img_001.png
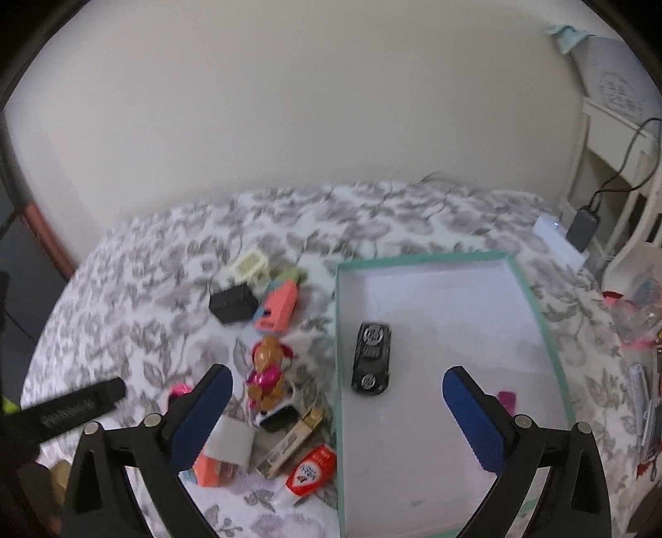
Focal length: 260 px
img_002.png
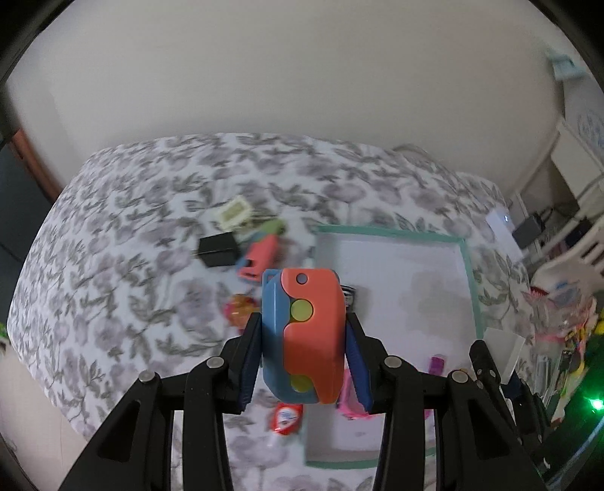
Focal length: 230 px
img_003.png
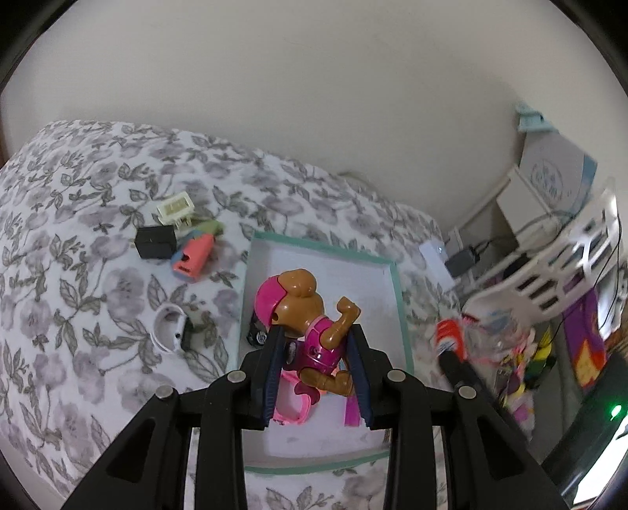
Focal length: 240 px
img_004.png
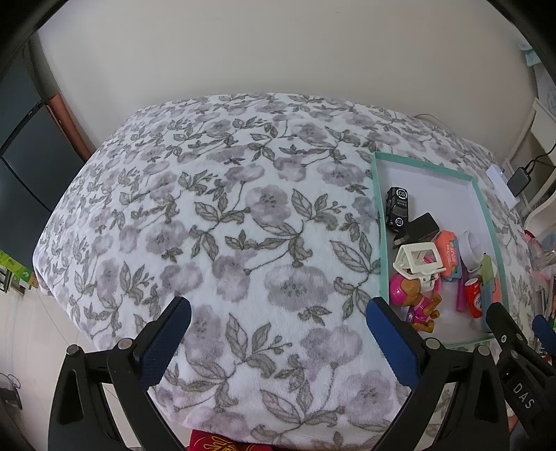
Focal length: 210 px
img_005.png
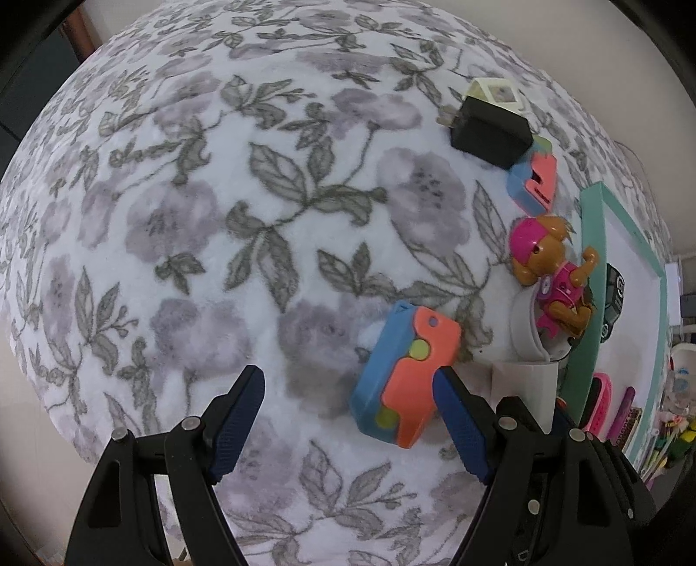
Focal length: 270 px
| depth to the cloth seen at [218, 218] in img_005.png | 5.5 inches. |
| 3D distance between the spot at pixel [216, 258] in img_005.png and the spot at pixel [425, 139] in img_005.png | 6.3 inches. |
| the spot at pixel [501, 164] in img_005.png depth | 6.3 inches. |
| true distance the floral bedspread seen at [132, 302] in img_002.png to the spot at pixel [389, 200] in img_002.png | 17.5 inches. |
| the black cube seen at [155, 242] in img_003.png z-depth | 9.7 inches. |
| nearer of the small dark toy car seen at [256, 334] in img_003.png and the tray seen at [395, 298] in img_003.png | The small dark toy car. |
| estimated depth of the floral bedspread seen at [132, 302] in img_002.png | 11.0 inches. |
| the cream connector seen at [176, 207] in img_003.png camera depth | 11.6 inches. |
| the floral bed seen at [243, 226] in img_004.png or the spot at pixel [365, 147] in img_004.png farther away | The spot at pixel [365, 147] in img_004.png. |
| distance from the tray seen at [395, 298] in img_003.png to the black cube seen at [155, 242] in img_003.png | 13.8 inches. |
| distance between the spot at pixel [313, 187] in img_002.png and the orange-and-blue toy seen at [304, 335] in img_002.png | 12.4 inches. |
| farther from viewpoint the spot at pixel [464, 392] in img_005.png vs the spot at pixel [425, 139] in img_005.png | The spot at pixel [425, 139] in img_005.png. |
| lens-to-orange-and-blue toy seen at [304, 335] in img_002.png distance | 4.0 inches. |
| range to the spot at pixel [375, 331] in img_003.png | 13.3 inches. |
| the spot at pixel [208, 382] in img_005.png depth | 5.1 inches. |
